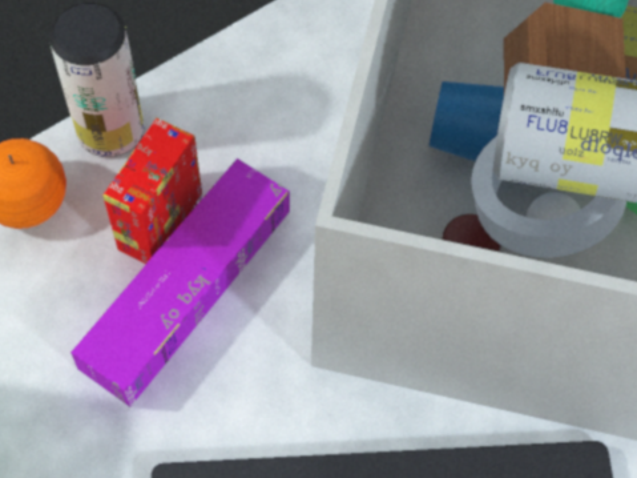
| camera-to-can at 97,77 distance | 89.7 centimetres |
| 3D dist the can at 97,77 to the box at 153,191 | 9.0 centimetres |
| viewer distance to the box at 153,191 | 88.7 centimetres |
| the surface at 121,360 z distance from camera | 88.8 centimetres |
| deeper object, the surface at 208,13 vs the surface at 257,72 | The surface at 208,13 |
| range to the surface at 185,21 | 197.5 centimetres |
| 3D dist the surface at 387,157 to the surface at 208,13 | 104.8 centimetres |
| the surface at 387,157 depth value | 99.9 centimetres |
